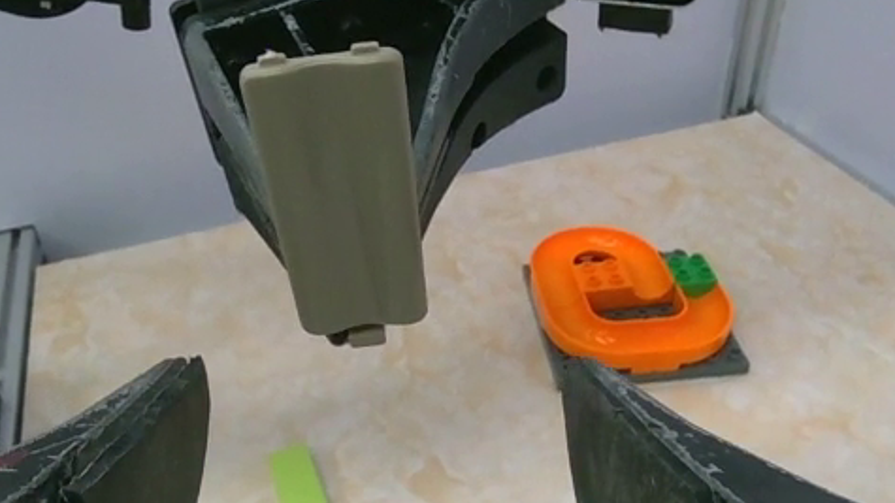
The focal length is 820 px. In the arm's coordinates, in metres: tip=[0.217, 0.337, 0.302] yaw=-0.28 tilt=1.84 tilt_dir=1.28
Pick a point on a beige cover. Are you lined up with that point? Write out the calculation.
Beige cover: at (334, 187)
Where the gripper would land, going straight down: below the image
Offset right in the image ≈ -0.008 m
Offset up in the image ≈ 0.016 m
Image right, in the arm's axes = (cos(yaw), sin(yaw)) = (cos(-0.28), sin(-0.28)) = (0.961, -0.276)
Image up, in the arm's axes = (-sin(yaw), cos(yaw)) = (0.276, 0.961)
Move = offset right * image right + offset up * image up = -0.008 * (0.961, -0.276) + 0.016 * (0.276, 0.961) = (-0.003, 0.018) m
New position = tip + move = (0.217, 0.337) + (-0.003, 0.018) = (0.214, 0.355) m
Length of the move = sqrt((-0.003)^2 + 0.018^2) = 0.018 m
Lined up (within 0.02 m)? 0.018 < 0.02, so yes
